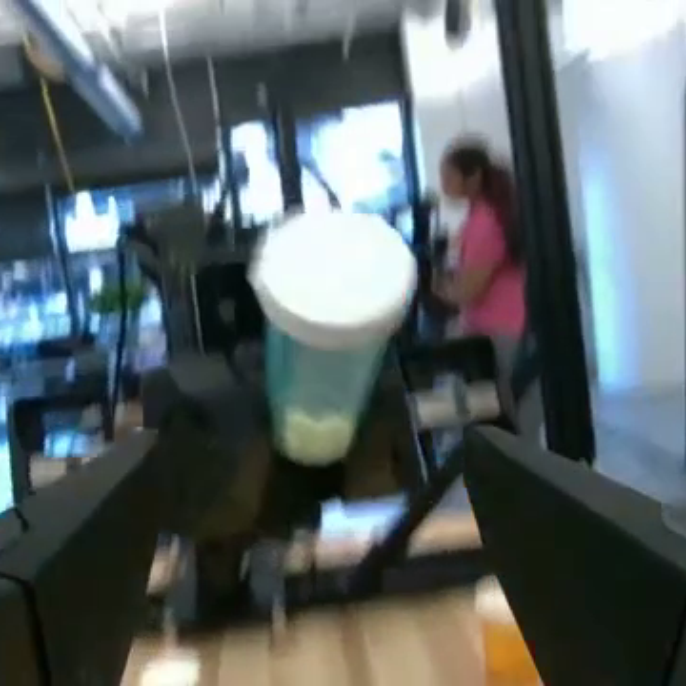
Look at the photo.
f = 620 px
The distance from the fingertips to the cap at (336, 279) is 3.3 cm.
